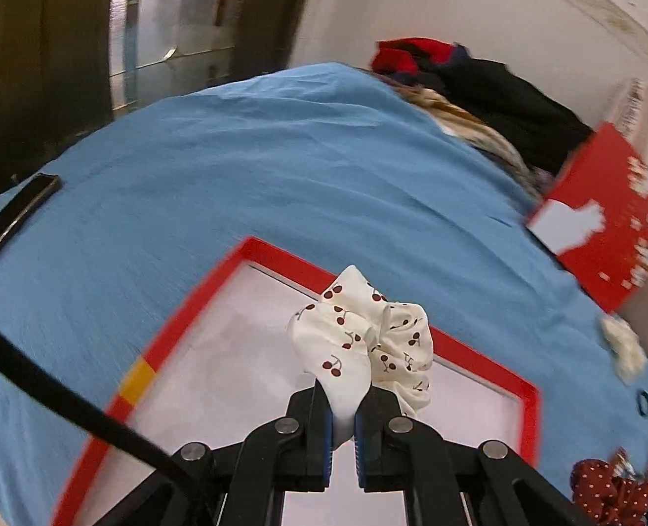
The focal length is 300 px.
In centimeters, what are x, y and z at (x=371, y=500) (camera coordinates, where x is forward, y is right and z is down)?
(13.5, 2.5, 13.7)

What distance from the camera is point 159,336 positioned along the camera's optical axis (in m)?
0.144

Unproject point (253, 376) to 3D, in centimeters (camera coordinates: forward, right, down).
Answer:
(16.9, -4.3, 6.7)

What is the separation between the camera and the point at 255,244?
0.208 metres

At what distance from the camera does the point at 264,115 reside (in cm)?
36.4

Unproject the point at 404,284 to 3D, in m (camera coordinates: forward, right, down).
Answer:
(0.251, 0.068, 0.018)

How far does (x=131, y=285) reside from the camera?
186 mm

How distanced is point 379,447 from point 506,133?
1.966ft

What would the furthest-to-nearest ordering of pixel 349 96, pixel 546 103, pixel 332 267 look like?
pixel 546 103 > pixel 349 96 > pixel 332 267

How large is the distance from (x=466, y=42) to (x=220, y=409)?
0.900 m

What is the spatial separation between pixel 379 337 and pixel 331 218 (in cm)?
18.5

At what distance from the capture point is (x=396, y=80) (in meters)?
0.551

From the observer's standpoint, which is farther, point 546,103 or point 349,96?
point 546,103

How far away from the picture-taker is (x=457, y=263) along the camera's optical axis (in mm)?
287

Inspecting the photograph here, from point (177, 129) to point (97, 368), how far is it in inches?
10.93

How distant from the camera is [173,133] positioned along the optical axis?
300 mm

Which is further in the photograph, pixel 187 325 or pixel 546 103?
pixel 546 103

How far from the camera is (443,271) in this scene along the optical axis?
27.5 cm

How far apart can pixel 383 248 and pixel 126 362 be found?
0.744 feet

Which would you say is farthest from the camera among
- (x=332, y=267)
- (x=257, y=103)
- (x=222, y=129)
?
(x=257, y=103)

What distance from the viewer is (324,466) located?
62 millimetres

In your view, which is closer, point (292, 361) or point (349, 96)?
point (292, 361)

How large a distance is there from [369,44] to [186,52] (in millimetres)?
524
